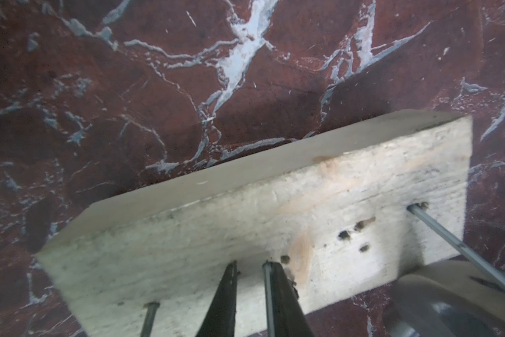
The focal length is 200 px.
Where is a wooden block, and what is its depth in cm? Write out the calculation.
Position in the image: (310, 201)
Edge pixels: (66, 301), (467, 177)
Size in the image = √((467 - 66)² + (301 - 177)²) = 420 px
Real size ≈ 19.5 cm
Depth = focal length · real size / size in the image = 200 · 19.5 / 420 = 9.3 cm
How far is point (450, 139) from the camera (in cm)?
9.7
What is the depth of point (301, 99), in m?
0.13
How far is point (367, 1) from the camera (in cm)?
12.6
